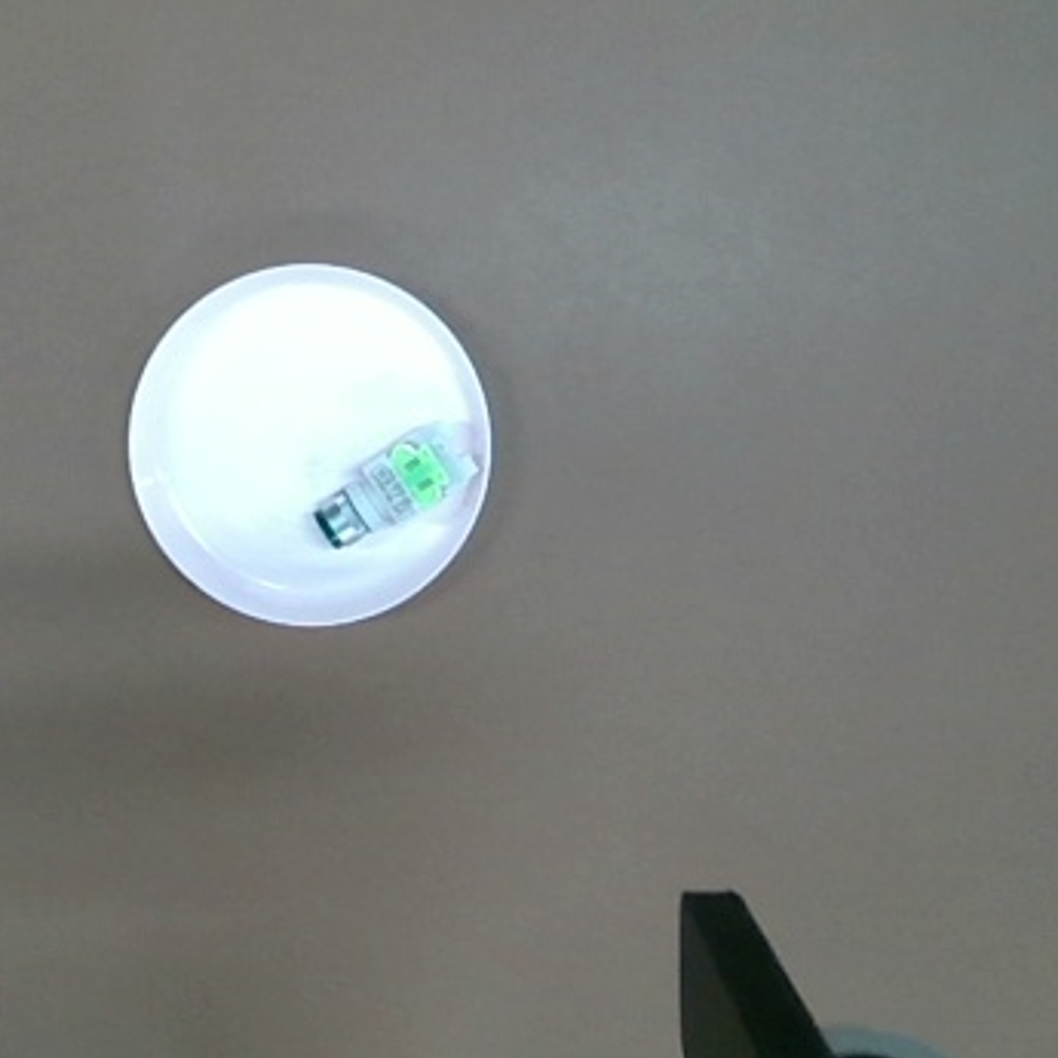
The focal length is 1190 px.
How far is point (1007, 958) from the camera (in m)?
0.644
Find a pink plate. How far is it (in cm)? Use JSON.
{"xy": [234, 437], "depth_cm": 61.4}
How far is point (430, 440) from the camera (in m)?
0.603
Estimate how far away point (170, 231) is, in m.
0.610
